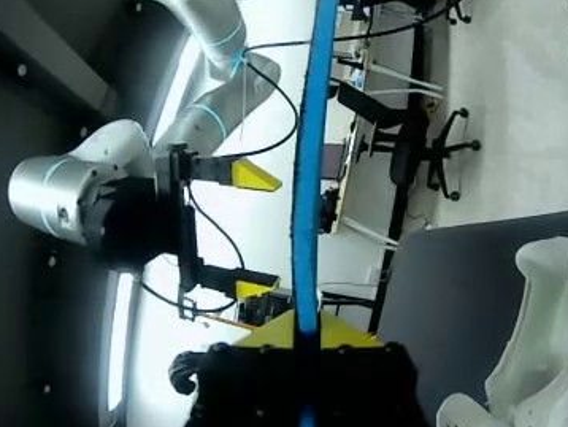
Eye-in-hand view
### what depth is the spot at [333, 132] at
324.7 centimeters

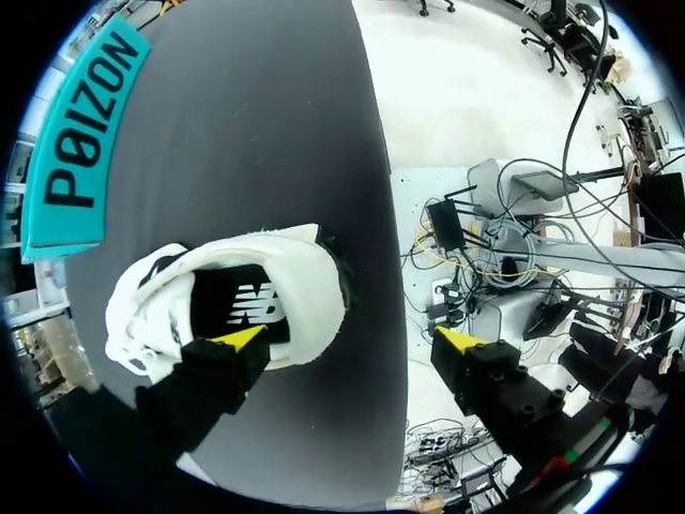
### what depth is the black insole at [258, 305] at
14.7 centimeters

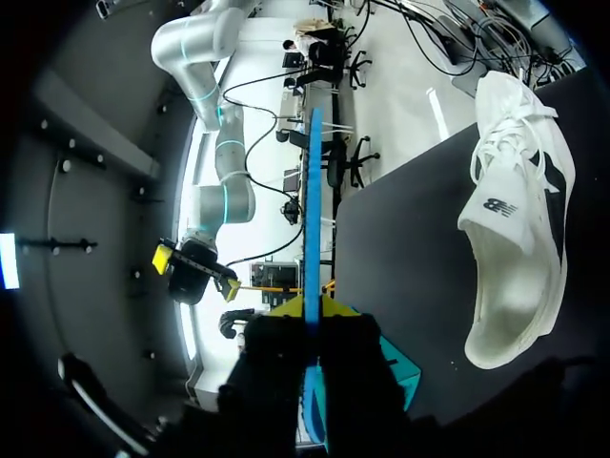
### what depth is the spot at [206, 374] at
264.3 centimeters

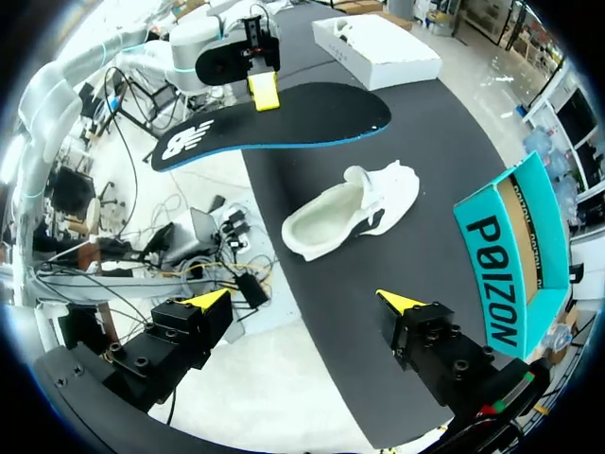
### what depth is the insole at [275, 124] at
15.6 centimeters

